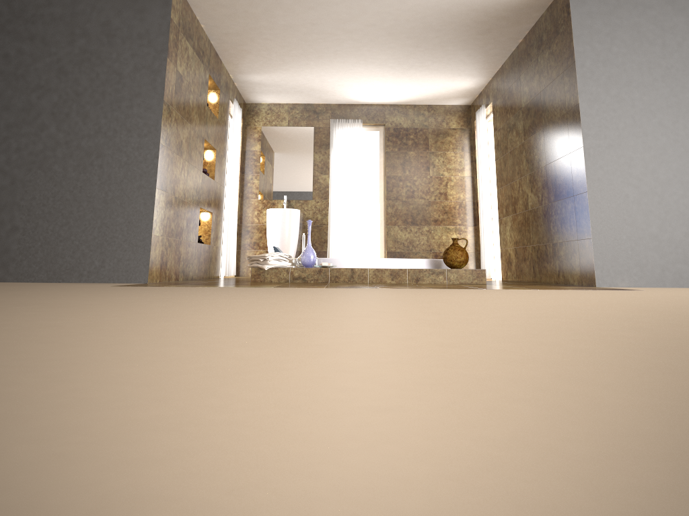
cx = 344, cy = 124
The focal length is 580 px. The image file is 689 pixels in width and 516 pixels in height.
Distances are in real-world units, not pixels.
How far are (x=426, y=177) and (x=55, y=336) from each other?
7564mm

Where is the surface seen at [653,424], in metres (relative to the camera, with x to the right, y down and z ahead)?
(0.25, 0.24, 0.46)

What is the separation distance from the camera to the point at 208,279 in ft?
20.0

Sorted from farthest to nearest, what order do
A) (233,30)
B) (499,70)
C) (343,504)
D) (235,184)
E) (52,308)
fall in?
(235,184)
(499,70)
(233,30)
(52,308)
(343,504)

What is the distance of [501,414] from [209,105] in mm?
6515

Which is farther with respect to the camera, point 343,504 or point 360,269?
point 360,269

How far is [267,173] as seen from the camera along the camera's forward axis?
837 cm

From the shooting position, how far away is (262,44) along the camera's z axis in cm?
638

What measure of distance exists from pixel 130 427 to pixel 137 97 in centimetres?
451

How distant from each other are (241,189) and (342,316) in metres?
6.99

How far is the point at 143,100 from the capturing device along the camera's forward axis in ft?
15.3

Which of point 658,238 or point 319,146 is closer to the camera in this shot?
point 658,238

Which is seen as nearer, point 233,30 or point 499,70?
point 233,30

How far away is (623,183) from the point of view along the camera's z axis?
14.8ft

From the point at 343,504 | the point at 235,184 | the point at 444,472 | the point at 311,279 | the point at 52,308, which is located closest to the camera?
the point at 343,504

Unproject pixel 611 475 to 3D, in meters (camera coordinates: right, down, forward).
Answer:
(0.16, 0.21, 0.35)

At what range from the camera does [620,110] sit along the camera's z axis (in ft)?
15.3

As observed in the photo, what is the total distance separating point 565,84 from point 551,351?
4432 mm

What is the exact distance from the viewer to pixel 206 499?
0.31 meters

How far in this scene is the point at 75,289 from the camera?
305 centimetres

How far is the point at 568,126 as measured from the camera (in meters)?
4.89

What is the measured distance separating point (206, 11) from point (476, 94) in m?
4.12

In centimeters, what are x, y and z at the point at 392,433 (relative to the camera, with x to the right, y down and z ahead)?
(4, 23, 44)
